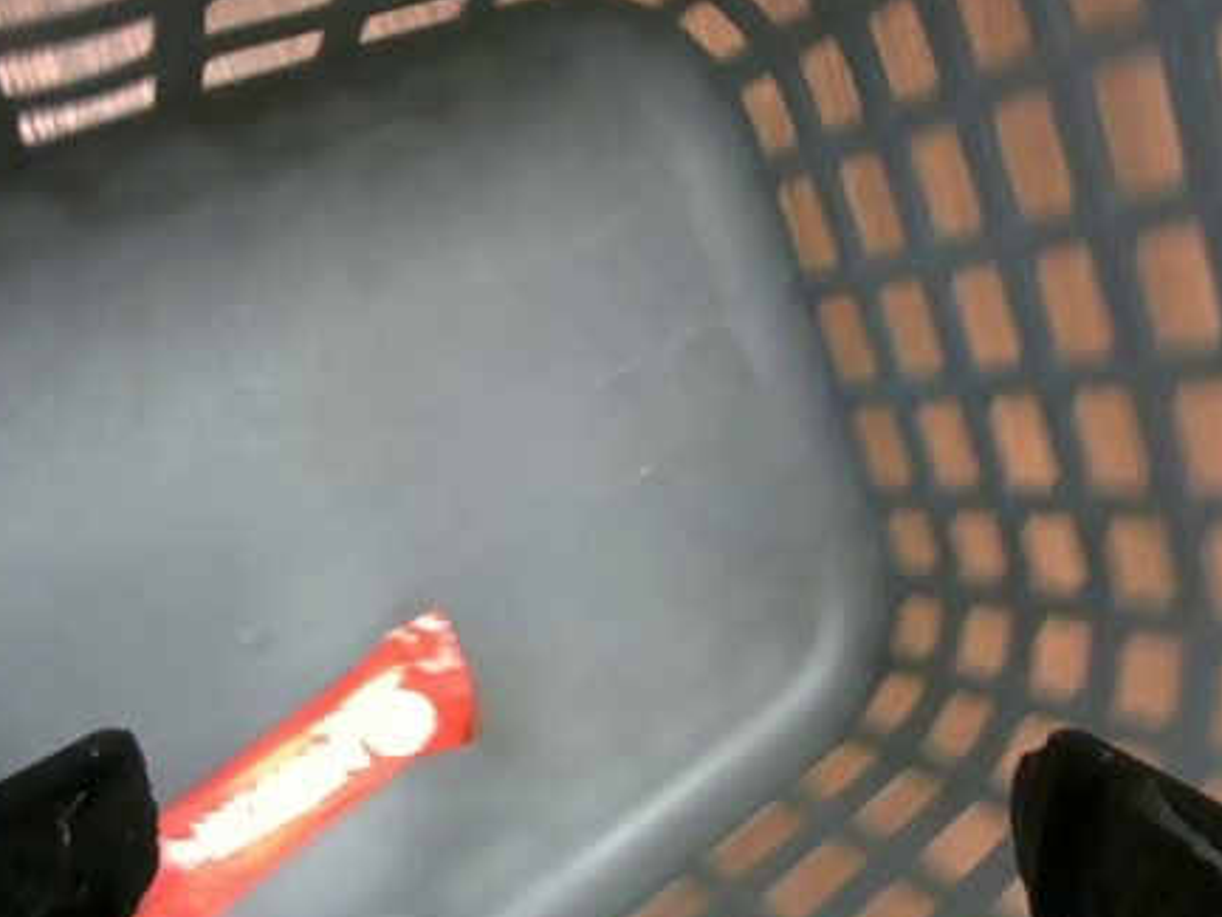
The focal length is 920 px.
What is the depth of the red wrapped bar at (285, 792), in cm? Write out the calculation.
True size: about 2.5 cm
Opposite edges: (251, 745), (316, 834)
Size in the image = sqrt((316 - 251)^2 + (834 - 745)^2) = 110 px
Depth = focal length * true size / size in the image = 920 * 2.5 / 110 = 20.9 cm
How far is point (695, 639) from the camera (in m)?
0.269
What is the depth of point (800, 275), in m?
0.274
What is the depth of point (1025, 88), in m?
0.202
